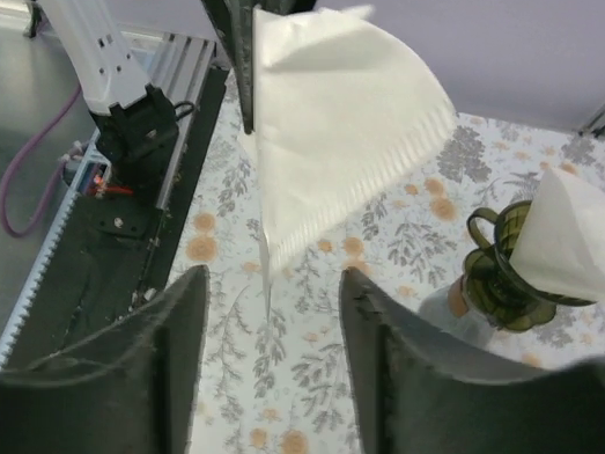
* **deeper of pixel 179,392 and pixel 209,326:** Pixel 209,326.
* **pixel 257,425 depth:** 48.0 cm.
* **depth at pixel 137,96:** 49.1 cm.
